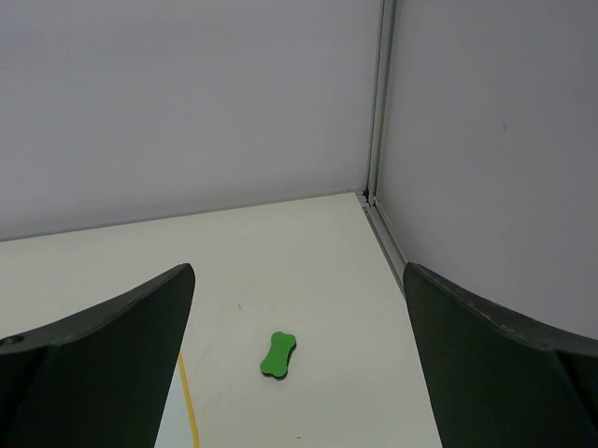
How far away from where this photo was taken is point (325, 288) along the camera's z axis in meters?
0.672

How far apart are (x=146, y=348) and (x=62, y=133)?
0.771 m

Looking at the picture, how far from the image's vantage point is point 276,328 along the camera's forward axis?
2.022 ft

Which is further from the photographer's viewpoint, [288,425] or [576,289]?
[288,425]

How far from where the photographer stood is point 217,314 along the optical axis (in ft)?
2.111

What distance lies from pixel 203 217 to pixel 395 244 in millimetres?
440

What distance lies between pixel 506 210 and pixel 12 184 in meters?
0.919

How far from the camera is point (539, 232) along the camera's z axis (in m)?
0.393

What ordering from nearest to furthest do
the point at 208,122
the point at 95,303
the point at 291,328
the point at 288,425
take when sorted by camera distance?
the point at 288,425, the point at 291,328, the point at 95,303, the point at 208,122

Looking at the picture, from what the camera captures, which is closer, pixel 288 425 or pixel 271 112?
pixel 288 425

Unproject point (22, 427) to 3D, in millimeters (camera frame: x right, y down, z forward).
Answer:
(-48, 34, 62)

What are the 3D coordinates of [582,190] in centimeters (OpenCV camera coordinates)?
(26.2, -3.5, 33.5)

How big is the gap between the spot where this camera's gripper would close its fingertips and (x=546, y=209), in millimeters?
349

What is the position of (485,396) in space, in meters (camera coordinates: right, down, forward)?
(0.044, 0.039, 0.085)

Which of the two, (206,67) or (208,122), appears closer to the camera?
(206,67)

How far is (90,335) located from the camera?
0.078 metres

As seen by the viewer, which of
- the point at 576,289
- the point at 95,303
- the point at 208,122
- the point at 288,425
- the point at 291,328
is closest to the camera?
the point at 576,289

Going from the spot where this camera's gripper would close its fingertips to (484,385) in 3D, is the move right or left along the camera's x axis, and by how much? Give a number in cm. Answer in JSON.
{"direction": "right", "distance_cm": 4.5}

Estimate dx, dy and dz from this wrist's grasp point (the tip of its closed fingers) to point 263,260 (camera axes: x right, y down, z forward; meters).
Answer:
(-0.071, 0.046, 0.583)

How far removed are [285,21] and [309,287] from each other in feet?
1.585

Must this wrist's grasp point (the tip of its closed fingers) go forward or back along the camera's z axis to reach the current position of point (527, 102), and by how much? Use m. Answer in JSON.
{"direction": "forward", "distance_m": 0.235}

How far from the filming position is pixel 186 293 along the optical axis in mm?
142

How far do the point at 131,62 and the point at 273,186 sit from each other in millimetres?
380

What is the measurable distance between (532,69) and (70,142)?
78.3 centimetres

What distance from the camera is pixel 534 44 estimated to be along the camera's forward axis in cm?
36.5

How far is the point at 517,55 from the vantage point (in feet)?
1.279

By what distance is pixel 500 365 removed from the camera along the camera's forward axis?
0.079m
